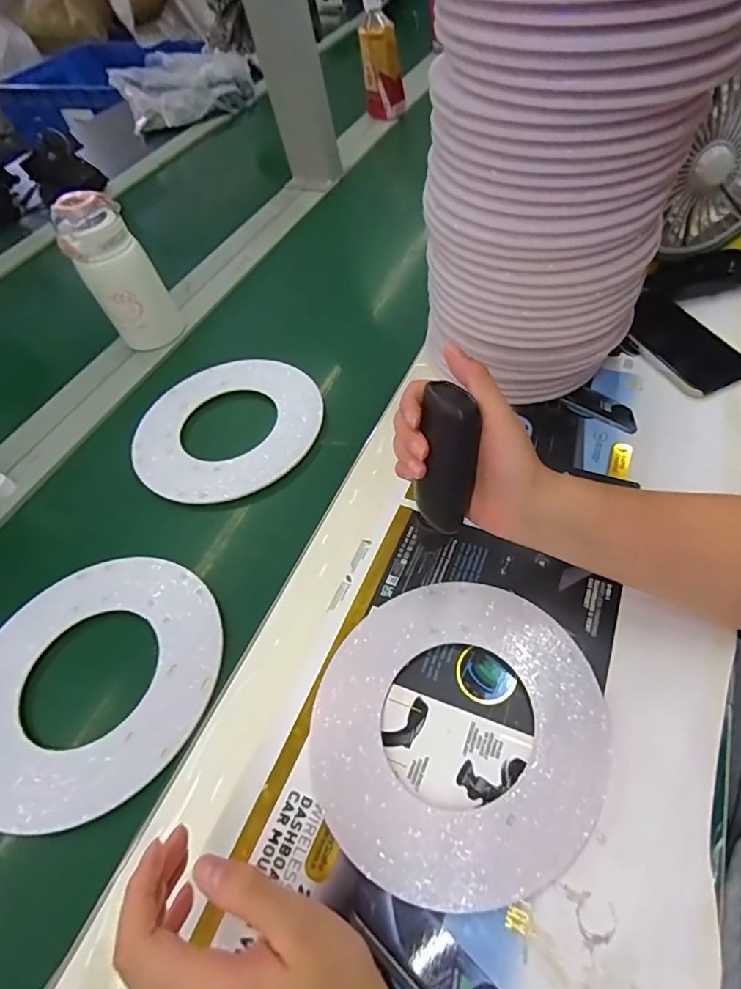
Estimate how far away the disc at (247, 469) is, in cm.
54.3
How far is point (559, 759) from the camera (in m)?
0.343
